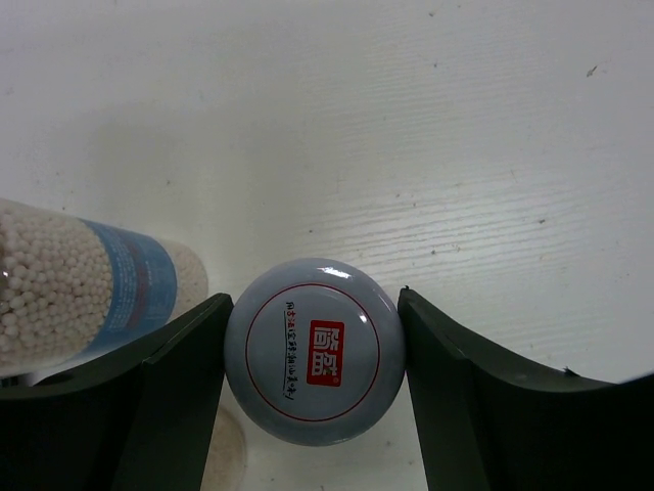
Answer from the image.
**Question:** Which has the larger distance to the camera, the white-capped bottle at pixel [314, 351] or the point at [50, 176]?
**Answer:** point at [50, 176]

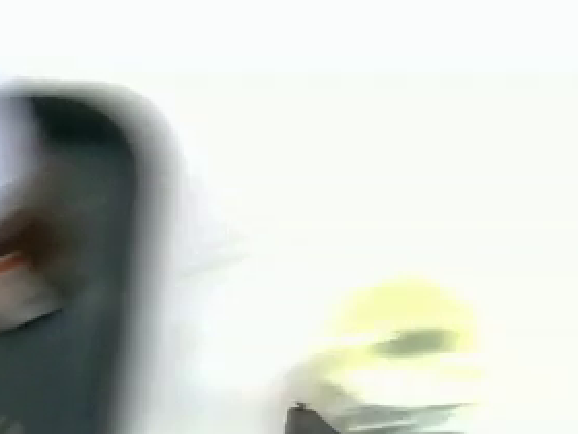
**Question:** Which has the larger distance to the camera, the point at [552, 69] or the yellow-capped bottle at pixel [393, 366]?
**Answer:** point at [552, 69]

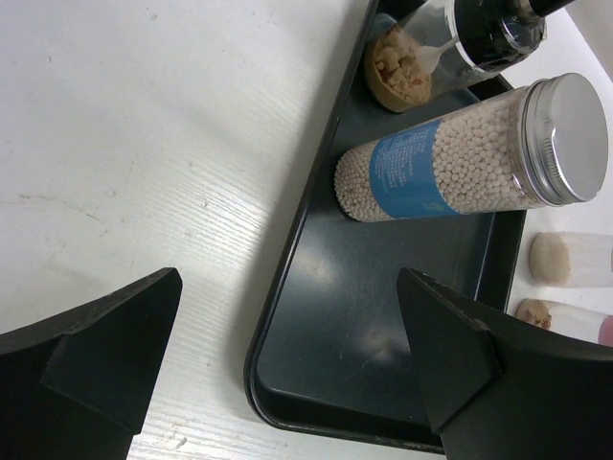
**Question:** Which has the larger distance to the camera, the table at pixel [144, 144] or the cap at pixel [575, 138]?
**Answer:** table

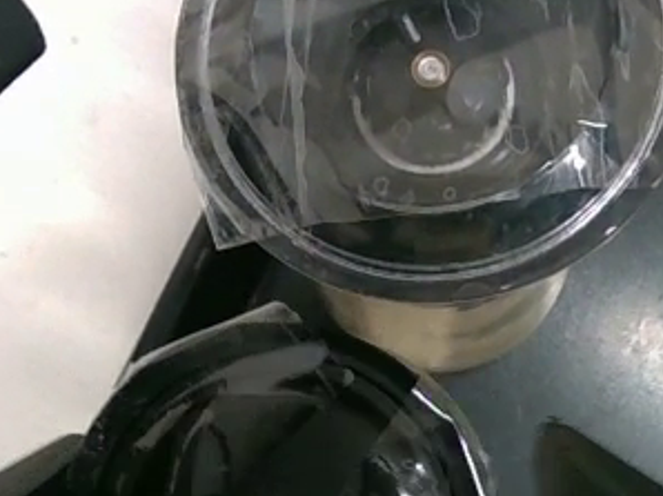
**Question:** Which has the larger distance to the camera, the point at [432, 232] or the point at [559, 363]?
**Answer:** point at [559, 363]

